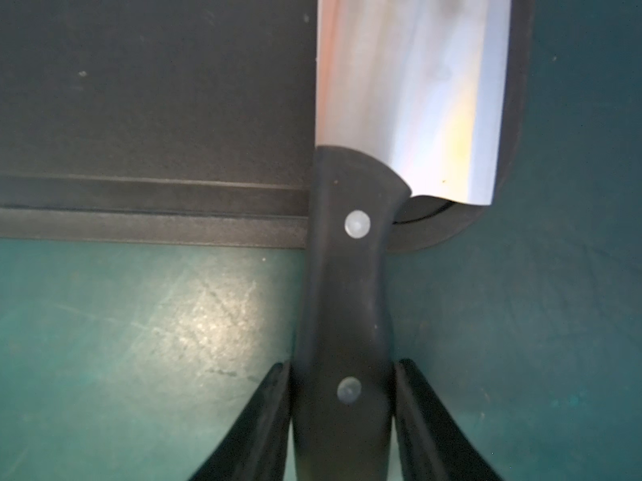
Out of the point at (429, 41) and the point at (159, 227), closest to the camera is the point at (429, 41).
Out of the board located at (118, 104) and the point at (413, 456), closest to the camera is the point at (413, 456).
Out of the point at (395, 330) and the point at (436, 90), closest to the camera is the point at (436, 90).
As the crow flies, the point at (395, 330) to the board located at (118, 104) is 4.9 in.
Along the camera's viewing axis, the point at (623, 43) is 3.7 in out.
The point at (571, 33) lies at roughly 3.7 in from the camera.
